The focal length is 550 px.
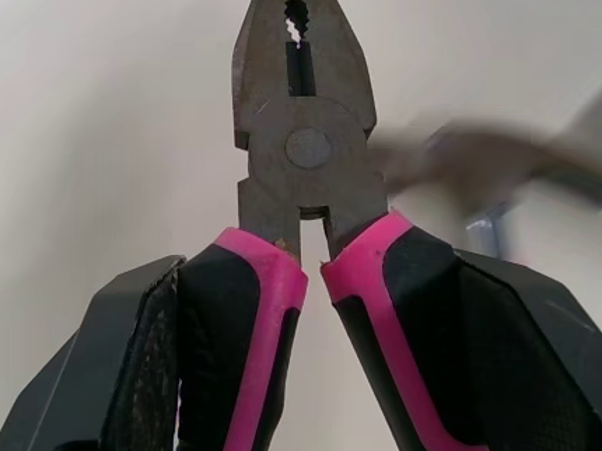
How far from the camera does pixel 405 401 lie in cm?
8.5

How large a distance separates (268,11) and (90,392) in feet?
0.278

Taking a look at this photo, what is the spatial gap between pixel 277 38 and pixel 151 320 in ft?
0.216

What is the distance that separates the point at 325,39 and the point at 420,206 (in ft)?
0.229

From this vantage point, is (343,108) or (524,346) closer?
(524,346)

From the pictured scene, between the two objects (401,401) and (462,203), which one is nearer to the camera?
(401,401)

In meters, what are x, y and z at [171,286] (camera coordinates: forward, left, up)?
(0.084, 0.020, -0.009)

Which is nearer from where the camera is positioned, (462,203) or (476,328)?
(476,328)

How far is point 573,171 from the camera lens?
16.8 centimetres

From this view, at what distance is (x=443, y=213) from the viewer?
165 millimetres

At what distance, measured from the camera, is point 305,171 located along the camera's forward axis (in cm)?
10.1

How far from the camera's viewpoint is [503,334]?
0.075 meters

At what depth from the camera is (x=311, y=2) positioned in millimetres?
115

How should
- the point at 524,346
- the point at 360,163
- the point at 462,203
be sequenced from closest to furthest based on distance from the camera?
the point at 524,346
the point at 360,163
the point at 462,203

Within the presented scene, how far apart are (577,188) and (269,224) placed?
0.372 feet

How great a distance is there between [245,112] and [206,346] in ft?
0.150

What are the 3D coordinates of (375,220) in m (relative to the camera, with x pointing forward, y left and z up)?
(0.098, -0.013, 0.001)

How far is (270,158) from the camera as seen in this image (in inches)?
4.00

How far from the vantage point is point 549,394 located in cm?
6.6

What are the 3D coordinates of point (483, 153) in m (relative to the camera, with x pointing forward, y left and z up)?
(0.171, -0.056, 0.022)

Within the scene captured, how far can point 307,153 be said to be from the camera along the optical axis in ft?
0.336

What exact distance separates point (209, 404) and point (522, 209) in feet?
0.399

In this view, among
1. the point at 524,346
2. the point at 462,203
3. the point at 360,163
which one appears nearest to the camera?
the point at 524,346
